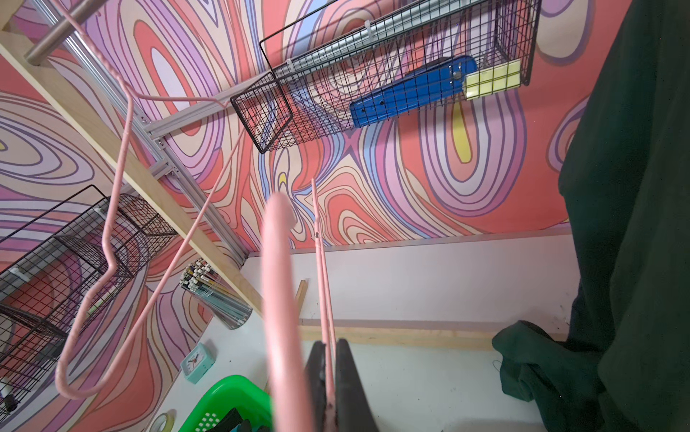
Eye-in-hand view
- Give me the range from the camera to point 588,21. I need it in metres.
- I'd say 0.343 metres.
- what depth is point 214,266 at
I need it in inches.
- I'd estimate 15.5 inches.
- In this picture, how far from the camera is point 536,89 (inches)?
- Around 16.1 inches.
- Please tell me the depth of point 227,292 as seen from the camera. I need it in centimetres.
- Point 227,292 sits about 60.5 centimetres away.
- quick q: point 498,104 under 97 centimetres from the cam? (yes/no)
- yes
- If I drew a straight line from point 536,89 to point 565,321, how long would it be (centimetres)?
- Looks like 36.6 centimetres.
